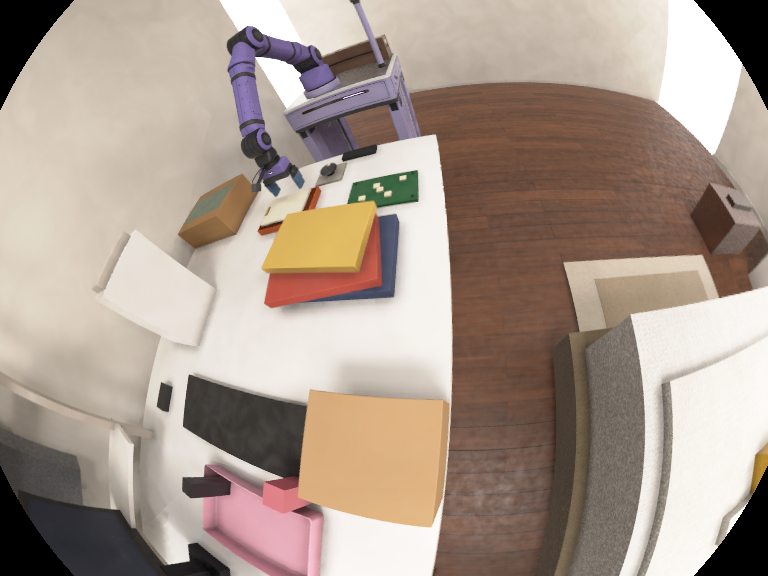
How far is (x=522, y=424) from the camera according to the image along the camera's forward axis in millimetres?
900

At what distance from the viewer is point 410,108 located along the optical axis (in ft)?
4.65

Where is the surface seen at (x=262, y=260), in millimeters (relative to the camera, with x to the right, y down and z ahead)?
(-399, -90, 770)

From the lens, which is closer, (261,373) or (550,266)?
(261,373)

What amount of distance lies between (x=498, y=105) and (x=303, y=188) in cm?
261.9

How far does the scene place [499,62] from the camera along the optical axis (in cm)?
221.4

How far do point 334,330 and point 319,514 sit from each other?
0.41 meters

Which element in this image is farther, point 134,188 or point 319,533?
point 134,188

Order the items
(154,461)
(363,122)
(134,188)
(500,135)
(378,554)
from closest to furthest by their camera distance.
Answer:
(378,554), (154,461), (134,188), (500,135), (363,122)

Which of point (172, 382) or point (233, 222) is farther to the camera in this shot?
point (233, 222)

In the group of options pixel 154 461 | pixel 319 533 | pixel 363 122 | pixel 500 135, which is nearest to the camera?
pixel 319 533

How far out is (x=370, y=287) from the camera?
53.8 centimetres

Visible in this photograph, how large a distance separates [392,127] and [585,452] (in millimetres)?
3054

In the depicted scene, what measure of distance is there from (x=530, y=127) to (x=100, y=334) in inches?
131.68

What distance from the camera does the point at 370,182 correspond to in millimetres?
766

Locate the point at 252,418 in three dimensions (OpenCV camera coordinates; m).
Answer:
(-0.313, 0.311, 0.496)

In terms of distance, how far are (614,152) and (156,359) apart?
3484 mm

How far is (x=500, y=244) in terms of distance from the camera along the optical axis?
135.9 centimetres

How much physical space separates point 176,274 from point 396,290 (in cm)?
69.6

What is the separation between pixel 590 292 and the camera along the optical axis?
40.72 inches

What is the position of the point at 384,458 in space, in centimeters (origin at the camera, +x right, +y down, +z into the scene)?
(0.1, 22.1, 27.9)

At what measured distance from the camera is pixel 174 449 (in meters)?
0.53

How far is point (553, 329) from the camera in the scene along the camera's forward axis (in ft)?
3.43
